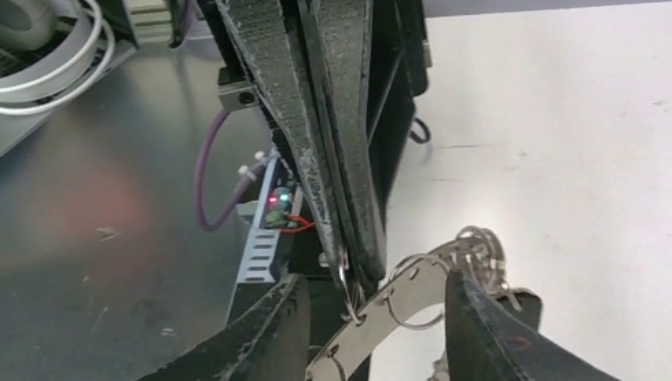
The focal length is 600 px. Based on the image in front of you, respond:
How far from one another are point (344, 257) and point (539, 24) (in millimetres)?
577

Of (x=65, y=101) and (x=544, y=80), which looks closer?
(x=544, y=80)

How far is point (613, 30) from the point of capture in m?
0.62

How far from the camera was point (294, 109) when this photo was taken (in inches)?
6.50

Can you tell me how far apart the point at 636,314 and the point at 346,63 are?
36.6 cm

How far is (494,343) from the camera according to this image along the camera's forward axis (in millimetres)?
93

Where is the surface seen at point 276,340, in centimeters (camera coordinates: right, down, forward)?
(-1.0, 2.5, 10.0)

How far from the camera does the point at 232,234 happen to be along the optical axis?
22.12 inches

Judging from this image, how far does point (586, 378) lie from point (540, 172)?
47.4cm

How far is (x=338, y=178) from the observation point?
0.16m

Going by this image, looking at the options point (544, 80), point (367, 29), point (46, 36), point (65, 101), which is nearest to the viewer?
point (367, 29)

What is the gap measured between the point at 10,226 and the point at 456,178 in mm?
459

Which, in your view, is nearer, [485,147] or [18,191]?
[485,147]

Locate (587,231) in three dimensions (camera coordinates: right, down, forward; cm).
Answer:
(21.0, 3.4, 47.7)

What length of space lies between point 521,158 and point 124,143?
429 mm

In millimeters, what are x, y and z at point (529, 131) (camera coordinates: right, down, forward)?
(187, -57, 560)

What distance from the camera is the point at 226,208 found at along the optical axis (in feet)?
1.89

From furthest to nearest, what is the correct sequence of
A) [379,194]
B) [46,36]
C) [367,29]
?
[46,36]
[379,194]
[367,29]

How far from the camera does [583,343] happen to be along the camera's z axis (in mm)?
420

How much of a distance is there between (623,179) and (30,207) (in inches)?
23.23

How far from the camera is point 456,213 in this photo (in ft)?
1.70

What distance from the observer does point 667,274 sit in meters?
0.44

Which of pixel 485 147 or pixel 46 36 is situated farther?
pixel 46 36
